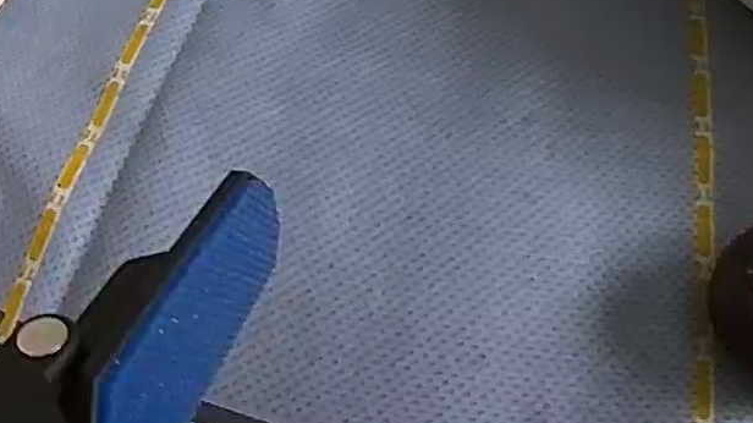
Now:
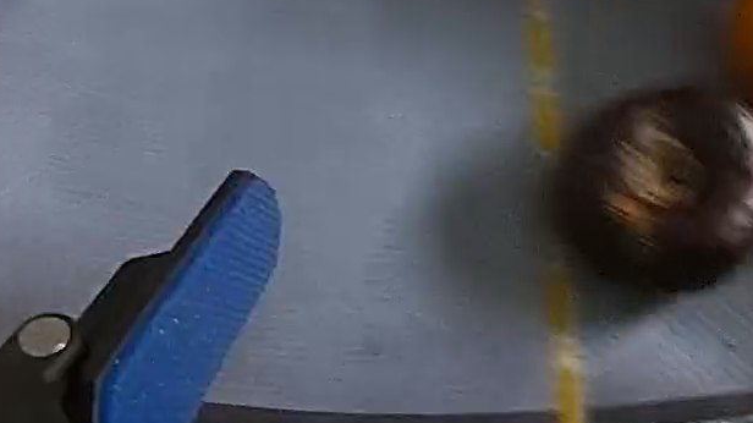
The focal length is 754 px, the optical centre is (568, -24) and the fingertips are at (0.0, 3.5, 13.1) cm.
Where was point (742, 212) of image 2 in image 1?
out of view
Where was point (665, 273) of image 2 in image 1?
out of view
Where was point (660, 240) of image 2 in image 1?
out of view
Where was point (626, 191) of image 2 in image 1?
out of view
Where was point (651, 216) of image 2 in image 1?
out of view
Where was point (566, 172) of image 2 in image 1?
[718, 277]
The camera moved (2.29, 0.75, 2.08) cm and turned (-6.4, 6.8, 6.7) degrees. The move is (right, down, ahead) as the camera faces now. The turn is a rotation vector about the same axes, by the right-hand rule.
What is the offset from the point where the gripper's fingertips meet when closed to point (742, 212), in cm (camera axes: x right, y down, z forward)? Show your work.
Match in image 1: out of view, so can't triangulate
Depth ≈ 14.0 cm
Right of the camera ≈ 3.4 cm
Down from the camera ≈ 4.6 cm
From the fingertips = (right, down, depth) − fingertips = (3.4, 4.6, 14.0) − (0.0, 3.5, 13.1) = (3.4, 1.1, 0.9) cm
Between the fingers? maybe
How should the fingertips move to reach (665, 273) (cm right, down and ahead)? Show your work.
Match in image 1: out of view, so can't triangulate
Depth ≈ 13.4 cm
Right of the camera ≈ 1.8 cm
Down from the camera ≈ 5.6 cm
From the fingertips = (right, down, depth) − fingertips = (1.8, 5.6, 13.4) − (0.0, 3.5, 13.1) = (1.8, 2.1, 0.3) cm
Between the fingers? no
